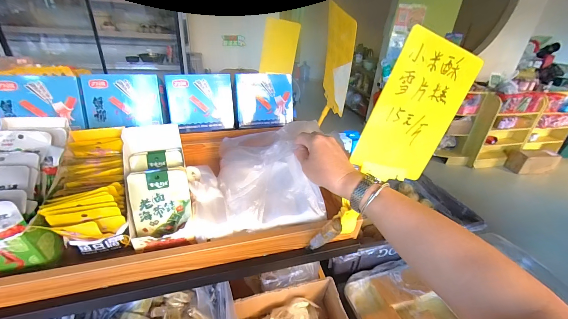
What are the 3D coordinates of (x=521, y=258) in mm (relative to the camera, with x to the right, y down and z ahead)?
(719, 300, 785)

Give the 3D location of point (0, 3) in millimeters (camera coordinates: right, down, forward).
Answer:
(-1985, -1095, 1814)

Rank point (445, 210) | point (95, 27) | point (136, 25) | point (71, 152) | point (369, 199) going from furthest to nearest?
1. point (136, 25)
2. point (95, 27)
3. point (445, 210)
4. point (71, 152)
5. point (369, 199)

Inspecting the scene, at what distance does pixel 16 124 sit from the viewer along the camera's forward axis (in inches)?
17.27

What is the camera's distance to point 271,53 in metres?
1.012

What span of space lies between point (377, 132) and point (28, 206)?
51.5cm

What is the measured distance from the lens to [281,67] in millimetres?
1049

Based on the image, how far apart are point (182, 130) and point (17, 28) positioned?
234.3cm

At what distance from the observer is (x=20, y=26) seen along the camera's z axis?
1968 millimetres

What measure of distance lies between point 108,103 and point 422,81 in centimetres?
68.0

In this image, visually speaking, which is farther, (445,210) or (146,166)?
(445,210)

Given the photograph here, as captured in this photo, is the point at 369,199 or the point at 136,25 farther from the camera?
the point at 136,25

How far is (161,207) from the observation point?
1.478ft

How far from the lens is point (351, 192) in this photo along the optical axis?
0.350 metres

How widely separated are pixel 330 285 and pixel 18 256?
647 mm

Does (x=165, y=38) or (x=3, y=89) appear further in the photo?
(x=165, y=38)

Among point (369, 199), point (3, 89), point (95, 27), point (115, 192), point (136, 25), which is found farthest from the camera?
point (136, 25)

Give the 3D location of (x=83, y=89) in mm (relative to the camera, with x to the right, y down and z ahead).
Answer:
(-477, -167, 617)

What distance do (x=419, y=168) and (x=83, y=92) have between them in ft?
2.467

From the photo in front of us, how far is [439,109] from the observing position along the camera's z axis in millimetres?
402

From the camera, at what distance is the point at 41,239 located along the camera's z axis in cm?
38.5

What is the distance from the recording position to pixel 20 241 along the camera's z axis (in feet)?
1.181

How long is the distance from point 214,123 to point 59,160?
351 mm
